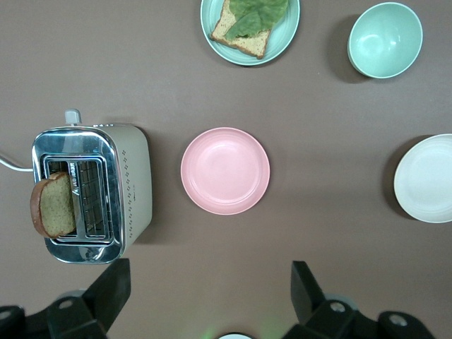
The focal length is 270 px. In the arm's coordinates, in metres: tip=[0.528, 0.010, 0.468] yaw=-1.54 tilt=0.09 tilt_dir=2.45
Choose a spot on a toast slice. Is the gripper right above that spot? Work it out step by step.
Toast slice: pixel (51, 200)
Spot straight below the gripper: (235, 168)
Error right in the picture ≈ -0.297 m
Error up in the picture ≈ -0.021 m
Picture right, in the arm's axes = (cos(yaw), sin(yaw)) = (cos(-1.54), sin(-1.54)) = (0.031, -1.000)
Picture up, in the arm's axes = (-sin(yaw), cos(yaw)) = (1.000, 0.031)
Move = error right × picture right + error up × picture up = -0.297 × (0.031, -1.000) + (-0.021) × (1.000, 0.031) = (-0.030, 0.296) m
New position = tip + move = (0.528, 0.010) + (-0.030, 0.296) = (0.498, 0.306) m
Length of the move = √((-0.030)² + 0.296²) = 0.298 m
Lined up (within 0.02 m)? 0.298 ≥ 0.02, so no
